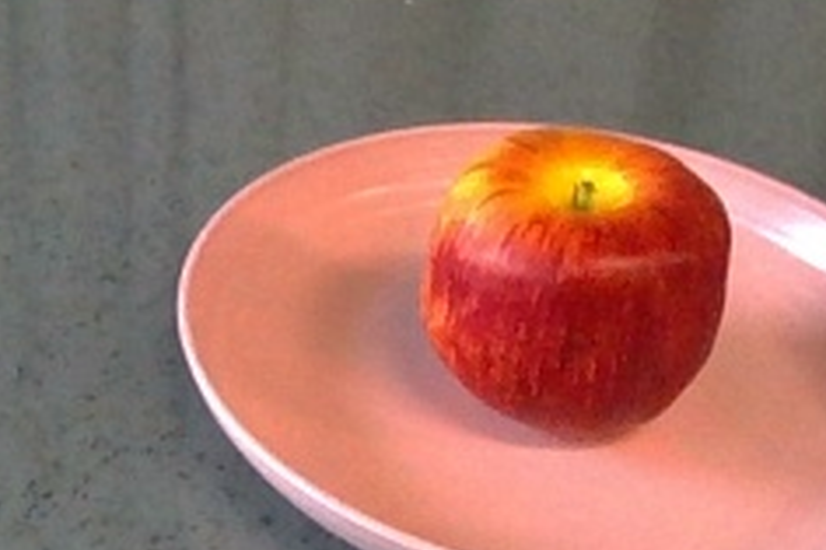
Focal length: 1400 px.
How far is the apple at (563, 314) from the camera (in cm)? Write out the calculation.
Physical size ≈ 7.2 cm
Edges: (528, 422), (623, 136)
Size in pixels = √((623 − 528)² + (422 − 136)²) = 301 px
Distance from the camera = focal length × physical size ÷ size in pixels = 1400 × 7.2 ÷ 301 = 33.5 cm
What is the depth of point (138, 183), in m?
0.45
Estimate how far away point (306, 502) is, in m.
0.29
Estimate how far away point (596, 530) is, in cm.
30.9
